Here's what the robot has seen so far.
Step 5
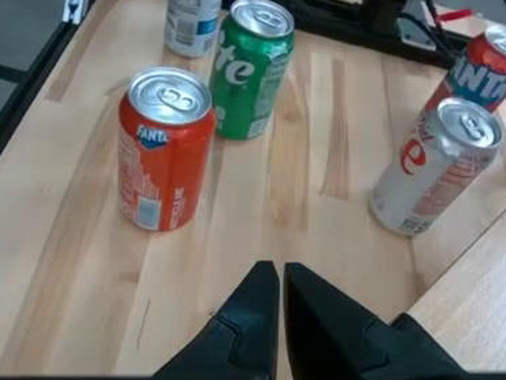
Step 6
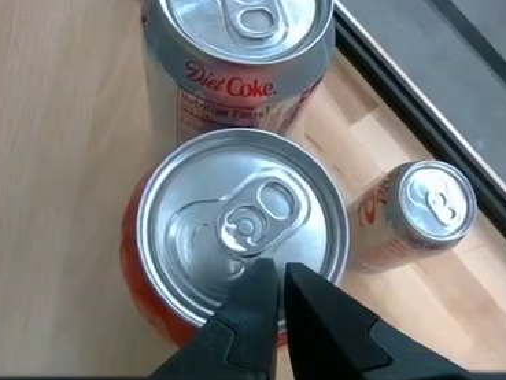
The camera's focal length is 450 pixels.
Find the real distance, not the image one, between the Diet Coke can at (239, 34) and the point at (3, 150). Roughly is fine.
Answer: Somewhere around 162mm.
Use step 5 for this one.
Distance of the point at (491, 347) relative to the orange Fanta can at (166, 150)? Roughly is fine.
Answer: ~209mm
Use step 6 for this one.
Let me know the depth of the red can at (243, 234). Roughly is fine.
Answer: I'd estimate 112mm.
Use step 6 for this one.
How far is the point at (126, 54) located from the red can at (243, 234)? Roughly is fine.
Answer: About 186mm.
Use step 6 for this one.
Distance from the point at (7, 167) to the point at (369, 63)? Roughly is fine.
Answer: Somewhere around 348mm.
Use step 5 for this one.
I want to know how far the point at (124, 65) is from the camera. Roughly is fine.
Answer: That's 484mm.
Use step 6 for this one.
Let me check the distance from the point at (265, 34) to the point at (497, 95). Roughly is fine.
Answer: They're about 1684mm apart.
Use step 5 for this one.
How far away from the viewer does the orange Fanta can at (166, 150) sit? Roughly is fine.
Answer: Around 287mm.
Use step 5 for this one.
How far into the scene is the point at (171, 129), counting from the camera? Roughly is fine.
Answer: Roughly 279mm from the viewpoint.
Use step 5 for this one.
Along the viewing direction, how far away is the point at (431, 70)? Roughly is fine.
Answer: Somewhere near 627mm.
